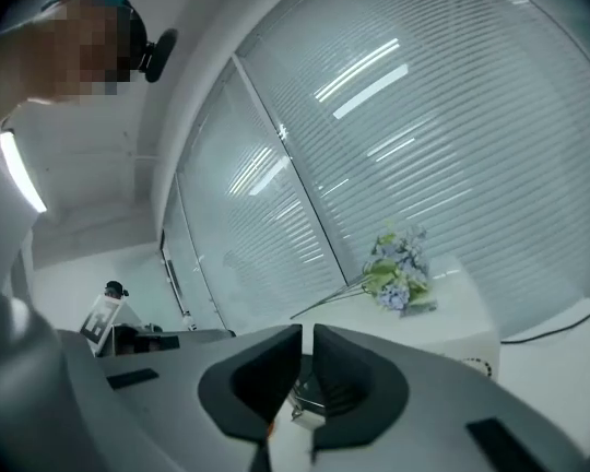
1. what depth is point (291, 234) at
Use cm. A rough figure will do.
Approximately 58 cm.
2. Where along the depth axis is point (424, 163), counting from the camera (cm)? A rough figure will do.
30 cm or so.
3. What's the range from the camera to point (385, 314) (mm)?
Its depth is about 192 mm.
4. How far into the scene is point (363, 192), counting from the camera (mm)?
Looks like 407 mm.
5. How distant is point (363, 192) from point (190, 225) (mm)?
Around 1368 mm, point to point.
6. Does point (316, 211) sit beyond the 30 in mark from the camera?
no
